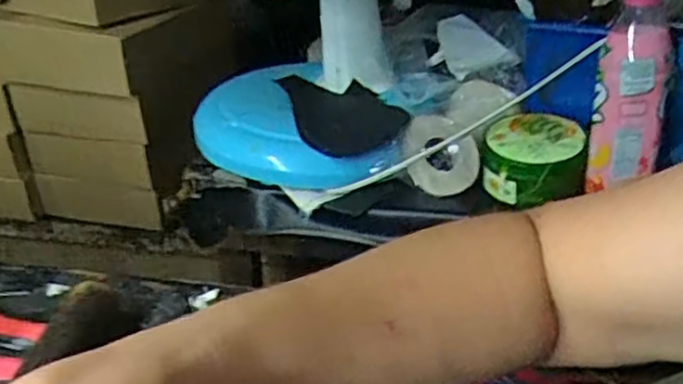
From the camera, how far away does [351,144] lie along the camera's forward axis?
31.32 inches

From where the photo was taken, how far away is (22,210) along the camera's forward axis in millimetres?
1051

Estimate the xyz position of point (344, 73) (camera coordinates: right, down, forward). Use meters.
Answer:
(0.004, -0.140, 0.810)

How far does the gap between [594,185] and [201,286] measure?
1.289 ft

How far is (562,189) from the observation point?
655 millimetres

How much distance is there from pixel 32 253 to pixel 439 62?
0.721 m

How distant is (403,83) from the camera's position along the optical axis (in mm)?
800

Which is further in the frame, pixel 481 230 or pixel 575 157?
pixel 575 157

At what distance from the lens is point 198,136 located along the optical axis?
78.0 centimetres

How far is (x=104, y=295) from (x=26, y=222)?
2.532 feet

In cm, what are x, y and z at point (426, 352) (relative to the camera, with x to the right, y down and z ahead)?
(3.8, 7.2, 30.7)

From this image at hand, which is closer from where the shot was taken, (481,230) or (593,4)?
(481,230)

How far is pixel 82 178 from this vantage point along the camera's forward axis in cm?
100.5

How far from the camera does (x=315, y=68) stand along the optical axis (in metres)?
0.898

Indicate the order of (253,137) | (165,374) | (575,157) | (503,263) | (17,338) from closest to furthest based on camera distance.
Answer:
(165,374) < (503,263) < (17,338) < (575,157) < (253,137)

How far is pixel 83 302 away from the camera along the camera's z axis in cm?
37.6

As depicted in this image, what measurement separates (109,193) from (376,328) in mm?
799

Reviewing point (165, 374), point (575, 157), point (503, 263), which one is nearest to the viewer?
point (165, 374)

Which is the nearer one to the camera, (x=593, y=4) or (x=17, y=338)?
(x=17, y=338)

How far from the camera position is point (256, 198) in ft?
2.472

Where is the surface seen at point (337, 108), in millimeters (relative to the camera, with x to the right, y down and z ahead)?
(-5, -97, 799)

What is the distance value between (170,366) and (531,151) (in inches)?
19.94

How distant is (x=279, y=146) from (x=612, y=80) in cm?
33.7
